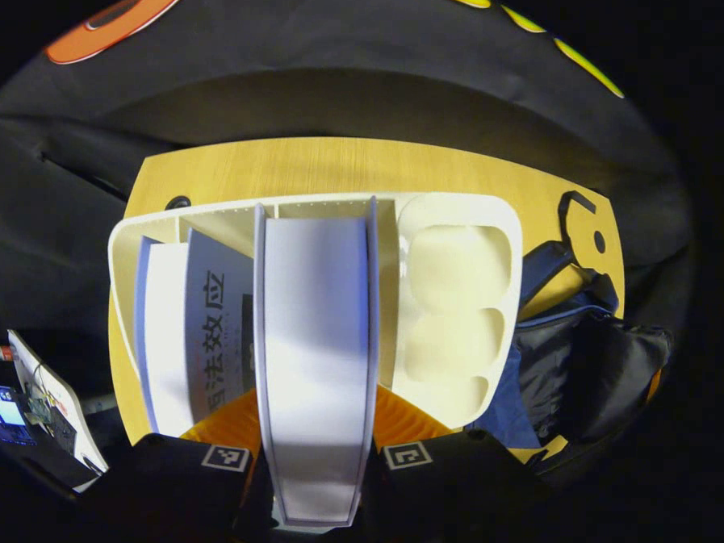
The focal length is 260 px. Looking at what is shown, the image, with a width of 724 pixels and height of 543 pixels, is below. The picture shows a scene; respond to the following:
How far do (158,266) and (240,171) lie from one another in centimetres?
31.0

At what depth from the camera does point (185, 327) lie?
0.291ft

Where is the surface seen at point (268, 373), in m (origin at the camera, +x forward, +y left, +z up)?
(0.082, 0.033, -0.043)

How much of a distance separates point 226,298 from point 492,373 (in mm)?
202

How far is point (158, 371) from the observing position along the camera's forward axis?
0.271 ft

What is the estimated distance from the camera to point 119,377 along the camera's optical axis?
0.836 ft

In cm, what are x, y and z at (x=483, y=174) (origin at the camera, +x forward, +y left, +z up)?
(36.8, -21.2, 18.0)

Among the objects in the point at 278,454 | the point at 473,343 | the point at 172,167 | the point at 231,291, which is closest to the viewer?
the point at 278,454

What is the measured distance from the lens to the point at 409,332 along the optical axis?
16.9cm

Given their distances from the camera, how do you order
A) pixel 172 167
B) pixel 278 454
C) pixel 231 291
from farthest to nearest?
pixel 172 167 → pixel 231 291 → pixel 278 454

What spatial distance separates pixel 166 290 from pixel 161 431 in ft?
0.285

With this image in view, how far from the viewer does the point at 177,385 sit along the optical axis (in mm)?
83

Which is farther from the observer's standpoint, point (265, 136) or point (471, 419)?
point (265, 136)

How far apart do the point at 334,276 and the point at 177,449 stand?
0.091m

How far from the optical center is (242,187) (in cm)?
32.7

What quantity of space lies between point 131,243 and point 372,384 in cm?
22.0

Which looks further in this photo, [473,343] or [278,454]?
[473,343]

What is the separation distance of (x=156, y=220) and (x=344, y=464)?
0.215 m

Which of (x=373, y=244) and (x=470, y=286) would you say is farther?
(x=470, y=286)

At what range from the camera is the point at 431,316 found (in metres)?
0.170

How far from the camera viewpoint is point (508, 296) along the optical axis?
0.543 ft

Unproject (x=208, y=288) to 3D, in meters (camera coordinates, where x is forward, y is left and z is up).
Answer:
(0.109, 0.075, -0.009)

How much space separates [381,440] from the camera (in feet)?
0.257
